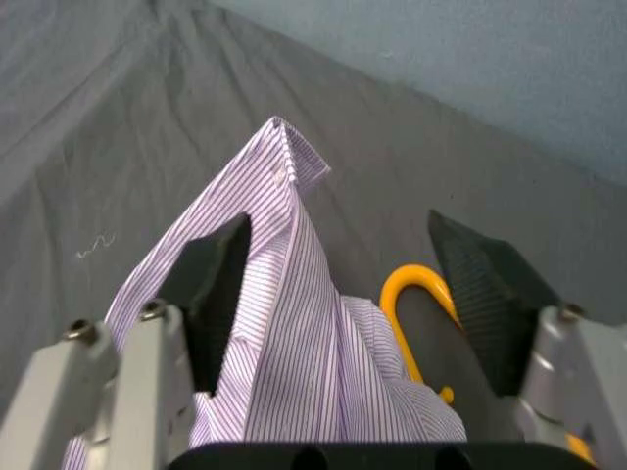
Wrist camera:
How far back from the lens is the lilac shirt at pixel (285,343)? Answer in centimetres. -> 13.0 centimetres
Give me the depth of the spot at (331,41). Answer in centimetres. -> 40.8 centimetres
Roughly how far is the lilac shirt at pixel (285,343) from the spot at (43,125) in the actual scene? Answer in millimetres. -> 351 millimetres
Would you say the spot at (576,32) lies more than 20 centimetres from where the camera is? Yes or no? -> Yes
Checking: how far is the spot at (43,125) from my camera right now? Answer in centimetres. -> 32.7 centimetres
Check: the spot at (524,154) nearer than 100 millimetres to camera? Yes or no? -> No
